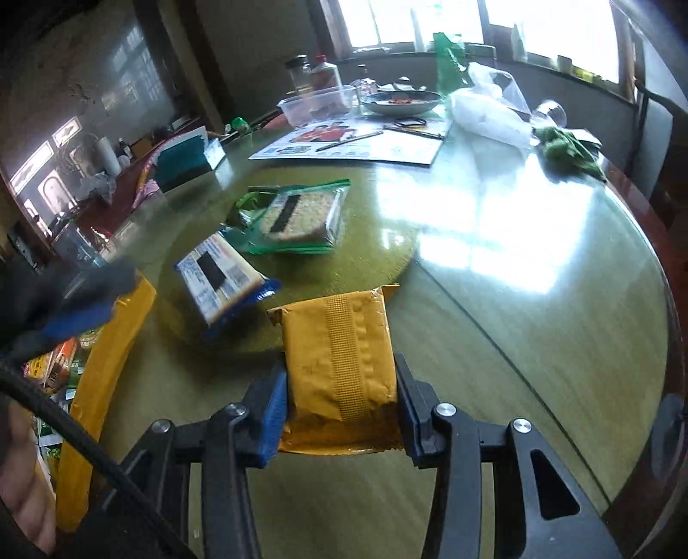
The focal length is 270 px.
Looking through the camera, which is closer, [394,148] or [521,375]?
[521,375]

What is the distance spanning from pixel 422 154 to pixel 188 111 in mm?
1759

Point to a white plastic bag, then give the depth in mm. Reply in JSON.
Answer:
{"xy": [490, 114], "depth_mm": 264}

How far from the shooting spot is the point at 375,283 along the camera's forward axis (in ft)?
0.673

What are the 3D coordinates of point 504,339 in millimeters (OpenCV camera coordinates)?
(121, 36, 166)

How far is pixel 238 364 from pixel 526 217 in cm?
31.7

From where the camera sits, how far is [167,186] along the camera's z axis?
1.464ft

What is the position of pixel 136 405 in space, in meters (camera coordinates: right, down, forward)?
(-0.216, 0.121, 0.197)

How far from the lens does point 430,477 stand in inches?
4.94

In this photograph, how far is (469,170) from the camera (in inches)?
11.00

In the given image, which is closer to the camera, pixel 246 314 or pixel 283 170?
pixel 246 314

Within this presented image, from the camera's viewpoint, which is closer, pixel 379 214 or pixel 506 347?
pixel 506 347

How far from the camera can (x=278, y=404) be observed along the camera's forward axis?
86mm

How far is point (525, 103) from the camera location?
0.347 meters

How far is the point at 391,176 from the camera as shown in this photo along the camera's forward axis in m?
0.291

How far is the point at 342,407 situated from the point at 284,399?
2.3cm

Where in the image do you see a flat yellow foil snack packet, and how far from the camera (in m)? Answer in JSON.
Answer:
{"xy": [340, 366], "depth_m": 0.100}

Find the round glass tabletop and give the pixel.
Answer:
(538, 327)

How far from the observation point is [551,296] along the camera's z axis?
172 millimetres

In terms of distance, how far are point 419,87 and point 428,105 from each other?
0.276 m
